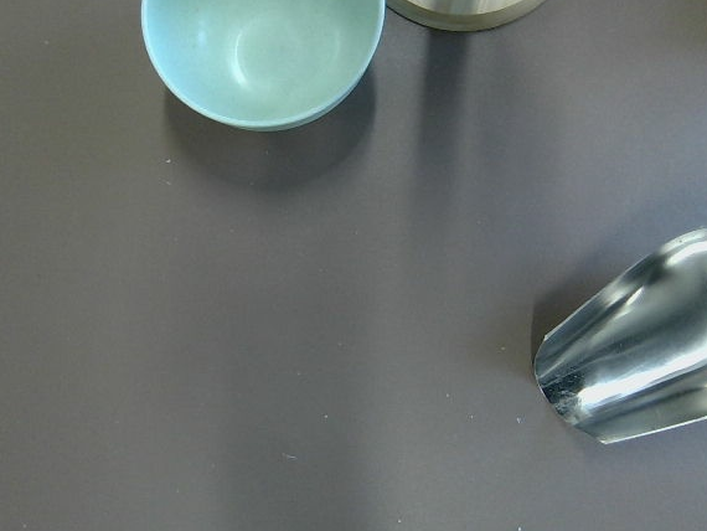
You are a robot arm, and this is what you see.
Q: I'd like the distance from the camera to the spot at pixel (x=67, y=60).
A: The camera is 377 mm from the spot at pixel (x=67, y=60).
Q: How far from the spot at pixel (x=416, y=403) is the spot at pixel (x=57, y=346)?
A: ~228 mm
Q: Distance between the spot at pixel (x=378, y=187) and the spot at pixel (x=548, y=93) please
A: That's roughly 121 mm.
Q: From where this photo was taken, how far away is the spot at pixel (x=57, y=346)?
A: It's 362 mm away.
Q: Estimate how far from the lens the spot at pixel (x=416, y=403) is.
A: Approximately 348 mm.
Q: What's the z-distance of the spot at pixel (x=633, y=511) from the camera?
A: The depth is 336 mm.
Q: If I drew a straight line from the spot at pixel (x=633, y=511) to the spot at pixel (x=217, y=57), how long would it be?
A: I get 370 mm.
